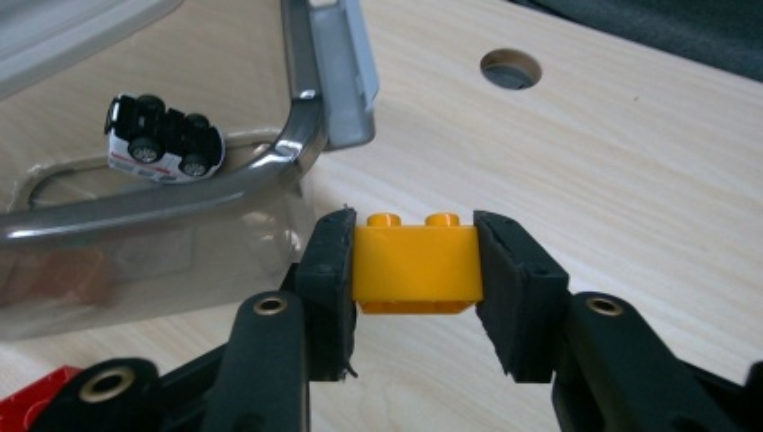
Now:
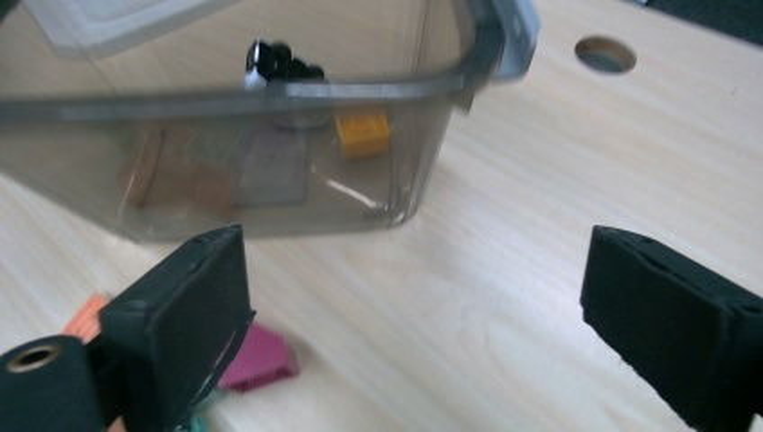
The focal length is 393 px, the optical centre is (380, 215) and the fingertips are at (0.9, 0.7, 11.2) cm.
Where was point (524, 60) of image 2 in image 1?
[366, 124]
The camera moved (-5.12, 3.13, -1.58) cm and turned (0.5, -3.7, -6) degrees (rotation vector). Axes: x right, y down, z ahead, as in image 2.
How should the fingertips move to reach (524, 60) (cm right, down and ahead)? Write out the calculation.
Match in image 1: (366, 124)
Lens distortion: small
With the camera's turn undone = (366, 124) rotated by (-0.5, 3.7, 6) degrees = (401, 128)
Parallax in x = 401 - 524 = -123 px
Pixels from centre = 401 - 380 = 21 px
Depth = (focal length × move right - pixels from centre × move ahead) / parallax = (393 × (-5.12) - 21 × (-1.58)) / (-123) = (-2012.16 - (-33.18)) / (-123) = -1978.98 / (-123) = 16.1 cm
Right of the camera = (x - centre x) × depth / focal length = (524 - 380) × 16.1 / 393 = 5.9 cm
Down from the camera = (y - centre y) × depth / focal length = (60 - 215) × 16.1 / 393 = -6.3 cm
From the fingertips = (right, down, depth) - fingertips = (5.9, -6.3, 16.1) - (0.9, 0.7, 11.2) = (5.0, -7.0, 4.9) cm
Is that point where the fingertips would close? no
